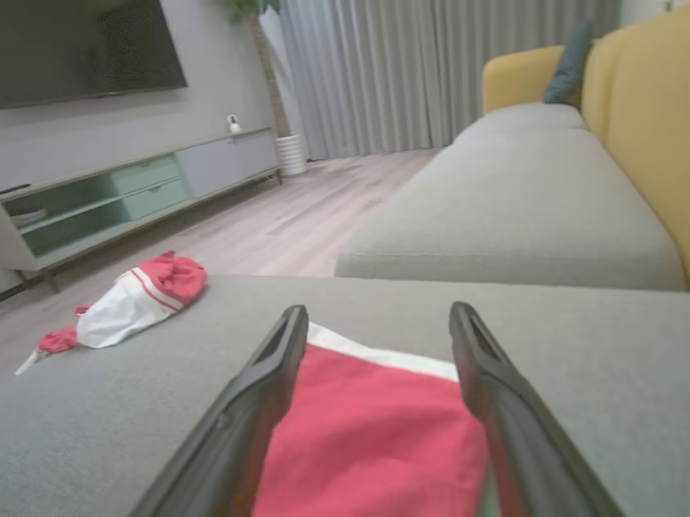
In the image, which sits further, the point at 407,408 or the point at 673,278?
the point at 673,278

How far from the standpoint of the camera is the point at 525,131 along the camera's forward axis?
133.4 cm

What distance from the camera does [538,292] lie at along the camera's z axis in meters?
0.348

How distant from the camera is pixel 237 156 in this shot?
2.934 meters

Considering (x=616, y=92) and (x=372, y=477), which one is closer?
(x=372, y=477)

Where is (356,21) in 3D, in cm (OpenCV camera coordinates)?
(12.2, -230.2, 358.6)

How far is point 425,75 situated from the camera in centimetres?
350.9

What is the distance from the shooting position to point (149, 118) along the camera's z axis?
2.686 meters

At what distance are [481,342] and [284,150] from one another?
145.22 inches

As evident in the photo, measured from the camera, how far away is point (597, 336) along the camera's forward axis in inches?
10.43

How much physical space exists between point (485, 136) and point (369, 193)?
1.096m

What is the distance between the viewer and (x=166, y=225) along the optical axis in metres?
2.779

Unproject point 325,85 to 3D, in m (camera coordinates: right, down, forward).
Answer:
(-0.197, -1.859, 3.993)

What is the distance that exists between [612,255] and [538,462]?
0.540 m

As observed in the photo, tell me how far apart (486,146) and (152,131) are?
245.8cm

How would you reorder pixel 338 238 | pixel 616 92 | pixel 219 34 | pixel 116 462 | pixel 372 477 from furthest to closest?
pixel 219 34, pixel 338 238, pixel 616 92, pixel 116 462, pixel 372 477

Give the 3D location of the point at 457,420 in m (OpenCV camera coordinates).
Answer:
(0.060, 0.087, 0.179)

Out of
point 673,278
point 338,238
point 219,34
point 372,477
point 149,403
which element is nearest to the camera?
point 372,477

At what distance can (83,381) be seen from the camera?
0.379 metres

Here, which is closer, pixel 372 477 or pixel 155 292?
pixel 372 477

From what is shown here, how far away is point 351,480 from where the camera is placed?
6.70 inches

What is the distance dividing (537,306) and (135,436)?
1.210 ft

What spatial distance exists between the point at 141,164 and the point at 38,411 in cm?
224.1
